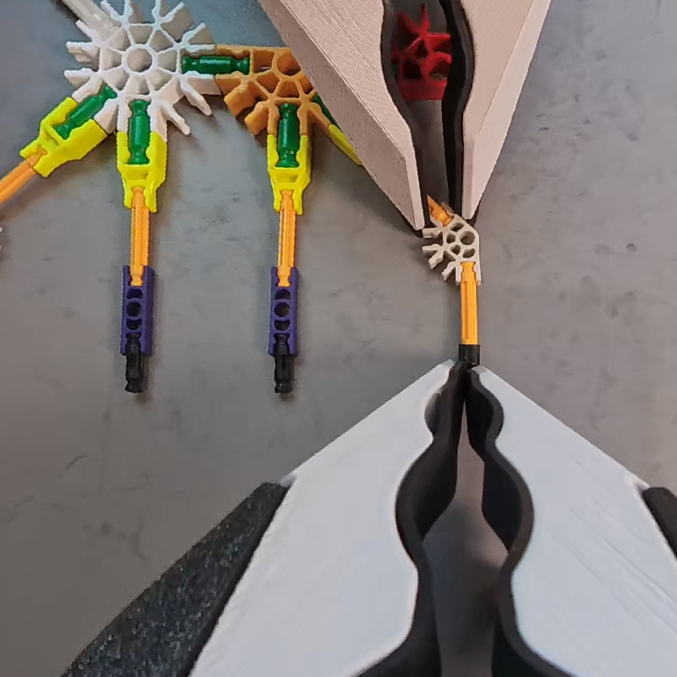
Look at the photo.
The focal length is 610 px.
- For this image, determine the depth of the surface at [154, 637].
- 2.9 in from the camera.
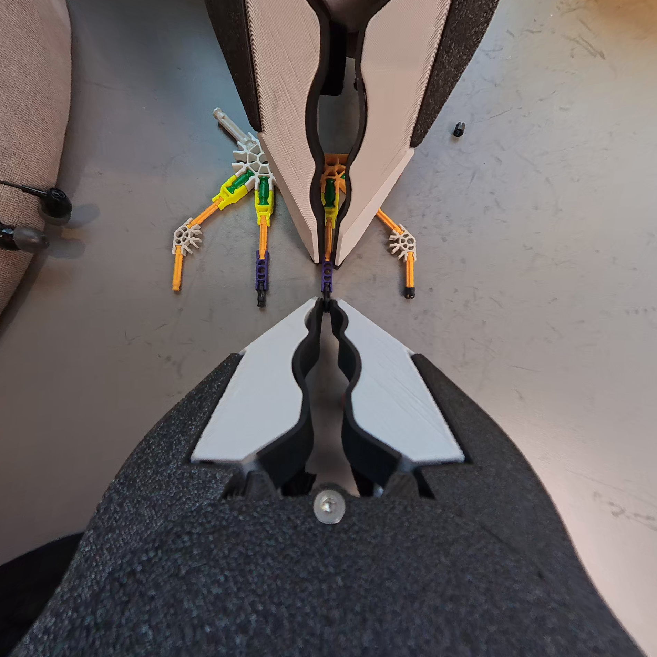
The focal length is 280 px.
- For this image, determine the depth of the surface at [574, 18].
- 7.0 in from the camera.
